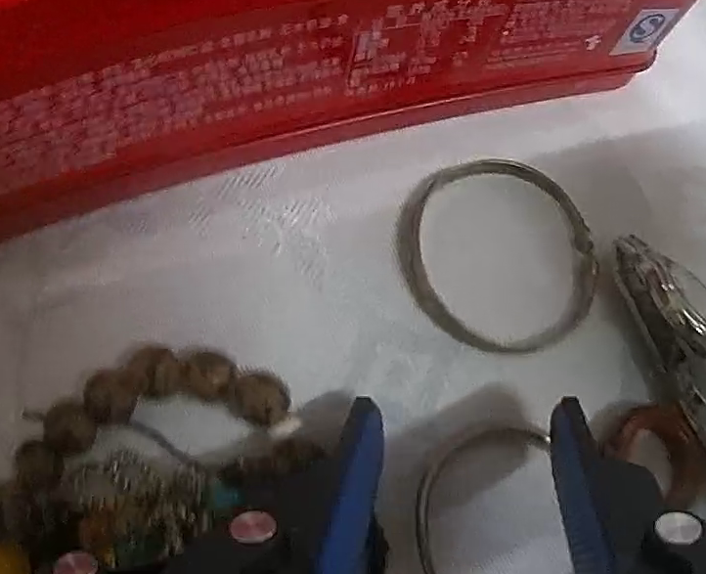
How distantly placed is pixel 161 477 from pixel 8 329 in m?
0.05

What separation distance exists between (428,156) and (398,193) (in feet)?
0.04

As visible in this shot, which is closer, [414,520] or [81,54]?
[81,54]

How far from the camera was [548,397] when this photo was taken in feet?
0.43

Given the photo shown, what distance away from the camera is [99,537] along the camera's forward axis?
0.10m

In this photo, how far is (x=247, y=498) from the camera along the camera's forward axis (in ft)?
0.36

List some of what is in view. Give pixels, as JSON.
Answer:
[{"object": "wooden bead bracelet", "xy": [153, 401]}, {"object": "thin silver bangle", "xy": [465, 520]}]

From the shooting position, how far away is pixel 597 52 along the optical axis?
0.463 feet

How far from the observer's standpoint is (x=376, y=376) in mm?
130

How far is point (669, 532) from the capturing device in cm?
6.9

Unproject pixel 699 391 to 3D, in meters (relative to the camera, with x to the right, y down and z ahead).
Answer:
(0.089, 0.028, 0.135)

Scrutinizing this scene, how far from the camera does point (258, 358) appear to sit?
0.422ft

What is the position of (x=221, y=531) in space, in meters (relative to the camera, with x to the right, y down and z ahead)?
(-0.020, 0.034, 0.080)

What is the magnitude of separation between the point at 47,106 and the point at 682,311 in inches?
5.99

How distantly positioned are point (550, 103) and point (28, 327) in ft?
0.49

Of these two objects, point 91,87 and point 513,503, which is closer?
point 91,87

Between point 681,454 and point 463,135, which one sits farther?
point 463,135

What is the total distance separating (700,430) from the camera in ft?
0.43
